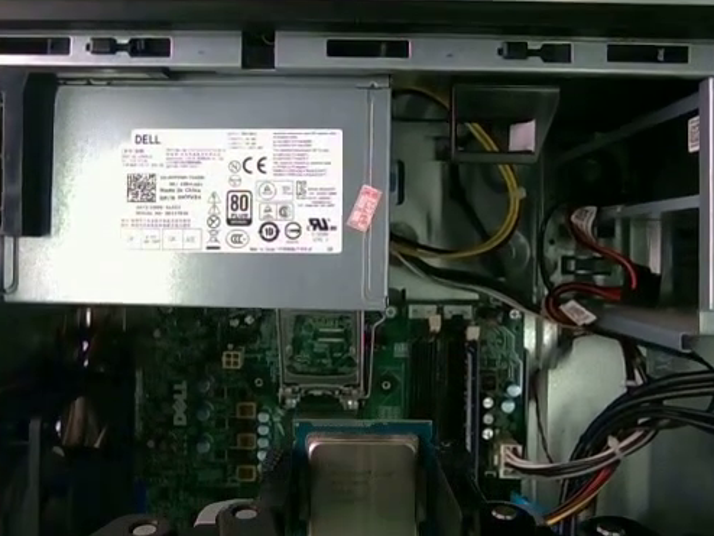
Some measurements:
<question>Could you estimate how far the cpu located at (363, 487) is from the camera?
A) 7.6 cm
B) 1.9 cm
C) 3.8 cm
D) 15.3 cm</question>
<answer>D)</answer>
<question>Find the distance between point (499, 489) and the camera.
A) 15.4 cm
B) 32.8 cm
C) 7.3 cm
D) 3.4 cm</question>
<answer>B)</answer>
<question>For this image, determine the depth of the grey power supply located at (203, 201).
A) 32.8 cm
B) 19.4 cm</question>
<answer>B)</answer>
